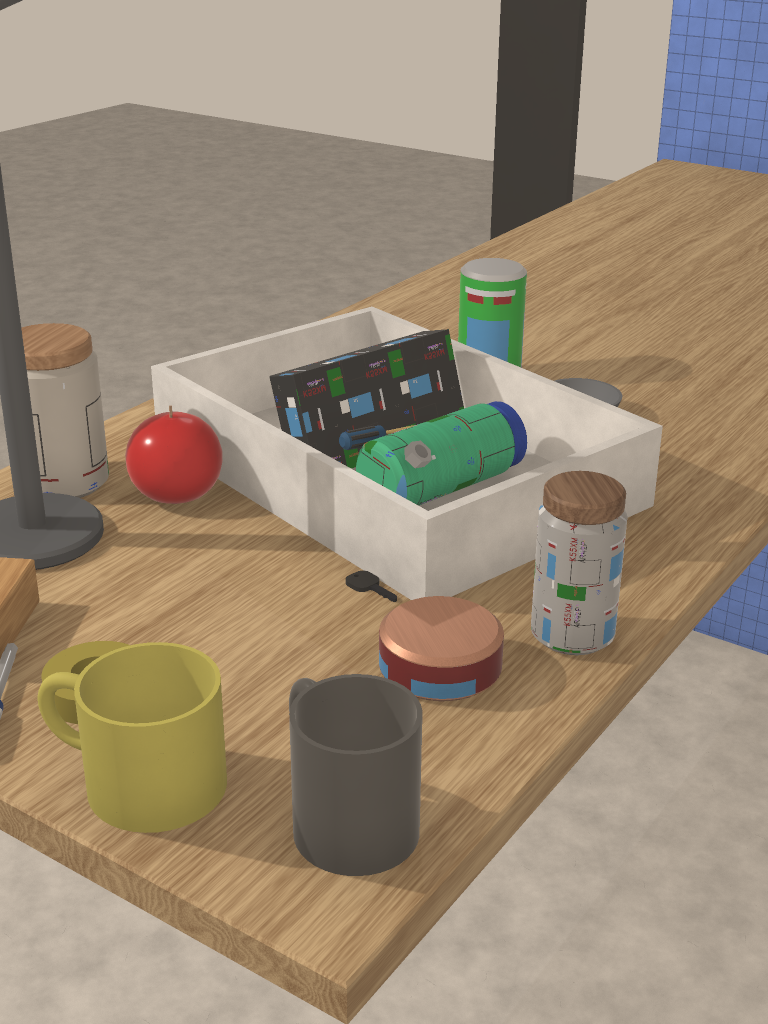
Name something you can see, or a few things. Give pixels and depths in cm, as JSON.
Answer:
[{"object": "mug", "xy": [152, 756], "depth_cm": 75.0}, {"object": "box", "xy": [369, 391], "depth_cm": 117.3}]

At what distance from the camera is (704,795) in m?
2.163

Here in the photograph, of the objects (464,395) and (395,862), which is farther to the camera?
(464,395)

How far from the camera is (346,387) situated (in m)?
1.158

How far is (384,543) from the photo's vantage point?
1009 mm

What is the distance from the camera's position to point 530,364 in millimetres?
1426

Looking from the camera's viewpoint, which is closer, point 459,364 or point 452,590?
point 452,590

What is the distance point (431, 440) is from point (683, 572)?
0.755ft

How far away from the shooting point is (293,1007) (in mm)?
1778

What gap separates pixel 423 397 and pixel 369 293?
3212 mm

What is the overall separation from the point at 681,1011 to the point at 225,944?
48.57 inches

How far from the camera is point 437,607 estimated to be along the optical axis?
3.047 ft

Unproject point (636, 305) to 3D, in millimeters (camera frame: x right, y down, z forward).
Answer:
(302, -247, 1596)

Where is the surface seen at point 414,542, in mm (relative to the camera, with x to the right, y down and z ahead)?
(22, 22, 978)

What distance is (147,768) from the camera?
754 mm

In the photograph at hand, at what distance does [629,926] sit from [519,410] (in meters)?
0.998

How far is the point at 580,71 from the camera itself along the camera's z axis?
124.92 inches

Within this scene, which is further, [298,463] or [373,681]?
[298,463]
